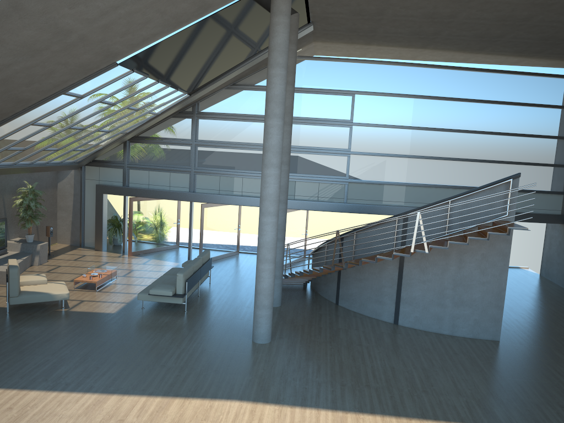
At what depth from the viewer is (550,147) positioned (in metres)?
15.8

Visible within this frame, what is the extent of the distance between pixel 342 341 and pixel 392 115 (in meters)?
8.05

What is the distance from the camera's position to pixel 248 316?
11.1 m

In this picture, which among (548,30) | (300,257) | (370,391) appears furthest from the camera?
(300,257)

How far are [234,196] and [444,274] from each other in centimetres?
724

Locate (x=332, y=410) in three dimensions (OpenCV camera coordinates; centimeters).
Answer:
(75, 297, 729)

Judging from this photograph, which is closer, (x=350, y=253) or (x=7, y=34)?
(x=7, y=34)

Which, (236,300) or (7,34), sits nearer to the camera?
(7,34)

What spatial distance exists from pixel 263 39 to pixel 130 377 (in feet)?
27.1

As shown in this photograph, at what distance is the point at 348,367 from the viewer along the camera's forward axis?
8822mm

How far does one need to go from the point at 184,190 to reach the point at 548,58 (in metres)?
12.2

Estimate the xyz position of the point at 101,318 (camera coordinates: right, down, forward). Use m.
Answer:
(-3.88, 2.29, 10.49)

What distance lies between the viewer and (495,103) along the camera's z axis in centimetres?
1544

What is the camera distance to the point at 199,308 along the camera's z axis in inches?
453

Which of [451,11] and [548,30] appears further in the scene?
[548,30]

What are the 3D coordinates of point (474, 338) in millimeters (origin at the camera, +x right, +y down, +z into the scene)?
(4188, 2762, 10625)

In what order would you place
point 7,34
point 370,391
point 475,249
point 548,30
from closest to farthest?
1. point 7,34
2. point 370,391
3. point 475,249
4. point 548,30

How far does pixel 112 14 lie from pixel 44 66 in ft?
5.40

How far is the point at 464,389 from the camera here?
824 cm

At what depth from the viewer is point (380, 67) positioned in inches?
595

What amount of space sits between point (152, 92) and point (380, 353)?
26.6 feet

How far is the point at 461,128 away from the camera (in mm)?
15508

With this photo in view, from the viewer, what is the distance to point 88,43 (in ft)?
25.8
